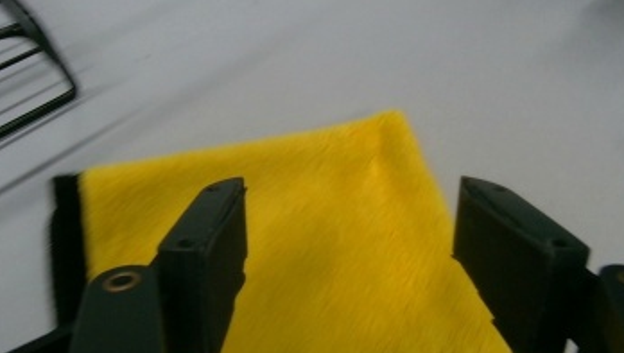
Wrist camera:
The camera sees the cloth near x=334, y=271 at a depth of 15.8 cm.
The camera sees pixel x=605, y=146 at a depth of 20.5 cm.
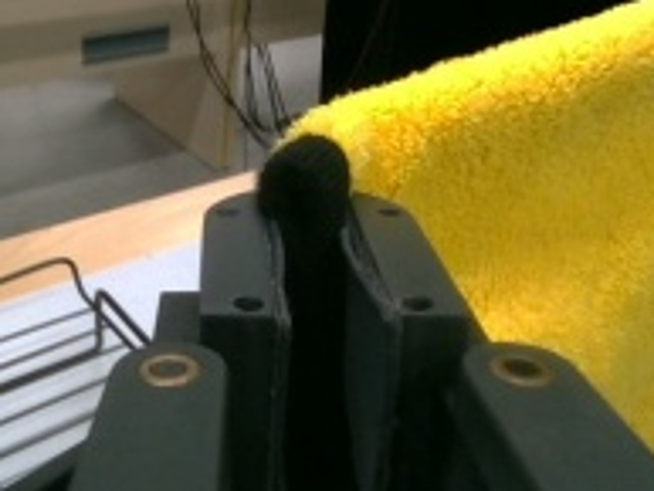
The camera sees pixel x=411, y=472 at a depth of 8.3 cm.
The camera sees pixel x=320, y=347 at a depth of 9.5 cm.
